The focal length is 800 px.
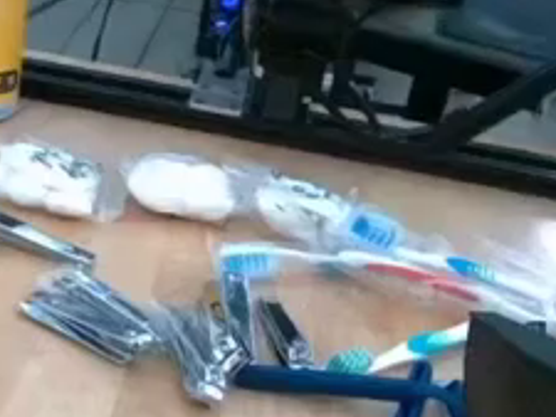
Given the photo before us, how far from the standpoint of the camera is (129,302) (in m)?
0.420

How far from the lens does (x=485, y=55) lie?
102.5 centimetres

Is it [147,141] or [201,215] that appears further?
[147,141]

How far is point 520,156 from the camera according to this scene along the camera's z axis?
804mm

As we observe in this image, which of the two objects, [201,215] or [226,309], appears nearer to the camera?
[226,309]

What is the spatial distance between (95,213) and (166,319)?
146 millimetres

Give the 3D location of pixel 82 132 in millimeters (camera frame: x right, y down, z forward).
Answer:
(-170, -66, 673)

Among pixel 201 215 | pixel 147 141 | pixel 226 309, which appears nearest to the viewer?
pixel 226 309

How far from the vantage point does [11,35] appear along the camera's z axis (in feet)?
2.086

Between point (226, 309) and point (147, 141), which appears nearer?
point (226, 309)

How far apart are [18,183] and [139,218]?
85 mm

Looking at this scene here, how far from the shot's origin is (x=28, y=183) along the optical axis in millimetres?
513

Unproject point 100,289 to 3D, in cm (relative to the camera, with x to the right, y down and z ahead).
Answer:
(-9.6, 4.4, 42.0)

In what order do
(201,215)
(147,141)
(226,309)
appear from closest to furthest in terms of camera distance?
(226,309), (201,215), (147,141)

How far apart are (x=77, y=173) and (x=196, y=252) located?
0.101 meters

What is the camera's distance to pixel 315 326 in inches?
18.22

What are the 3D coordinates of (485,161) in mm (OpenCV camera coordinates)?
(182, -43, 766)

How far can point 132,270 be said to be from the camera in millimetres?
475

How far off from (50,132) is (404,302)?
12.85 inches

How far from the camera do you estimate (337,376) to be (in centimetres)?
39.6

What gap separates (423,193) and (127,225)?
0.284 metres

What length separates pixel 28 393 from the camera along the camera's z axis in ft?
1.146

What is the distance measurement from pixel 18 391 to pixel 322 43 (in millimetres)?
472
